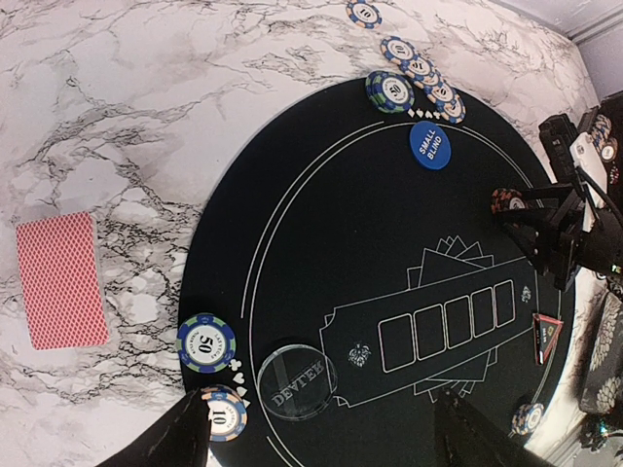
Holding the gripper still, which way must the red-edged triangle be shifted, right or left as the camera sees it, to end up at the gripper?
left
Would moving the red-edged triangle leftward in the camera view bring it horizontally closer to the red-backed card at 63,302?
yes
